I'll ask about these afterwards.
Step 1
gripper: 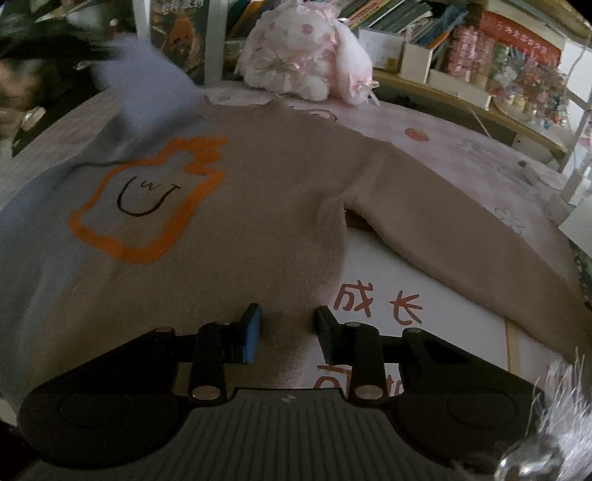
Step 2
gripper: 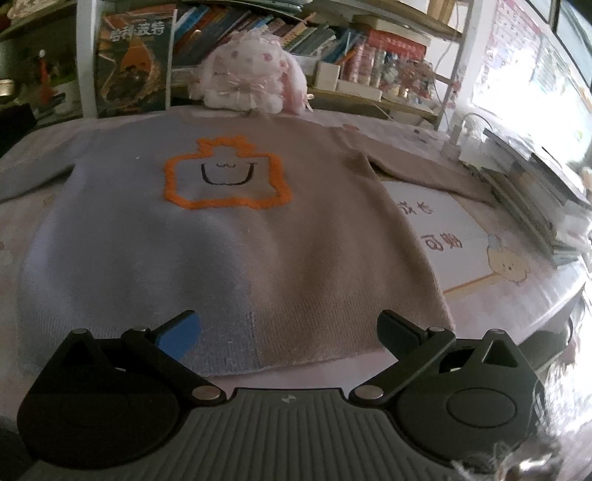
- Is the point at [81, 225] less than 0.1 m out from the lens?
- No
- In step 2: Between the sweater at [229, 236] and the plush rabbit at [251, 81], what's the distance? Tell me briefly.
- 0.373 m
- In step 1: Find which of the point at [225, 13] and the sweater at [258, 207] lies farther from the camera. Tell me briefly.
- The point at [225, 13], by depth.
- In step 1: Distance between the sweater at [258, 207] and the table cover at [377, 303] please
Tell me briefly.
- Around 0.117 m.
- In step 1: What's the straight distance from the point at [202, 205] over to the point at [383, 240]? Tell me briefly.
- ~0.151 m
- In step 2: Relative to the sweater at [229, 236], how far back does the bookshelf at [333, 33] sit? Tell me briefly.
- Something like 0.305 m.
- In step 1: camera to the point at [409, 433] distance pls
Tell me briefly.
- 0.041 m or so.
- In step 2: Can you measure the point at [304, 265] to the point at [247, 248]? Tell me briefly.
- Somewhere around 0.047 m.
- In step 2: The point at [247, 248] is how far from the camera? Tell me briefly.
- Roughly 0.219 m from the viewpoint.
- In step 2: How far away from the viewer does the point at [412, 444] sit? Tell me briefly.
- 0.038 m.
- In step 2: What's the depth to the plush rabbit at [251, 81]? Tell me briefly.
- Around 0.447 m.
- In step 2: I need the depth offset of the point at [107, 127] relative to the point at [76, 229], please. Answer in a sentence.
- The point at [107, 127] is farther by 0.195 m.
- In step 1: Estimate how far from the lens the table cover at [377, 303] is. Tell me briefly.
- Close to 0.176 m.
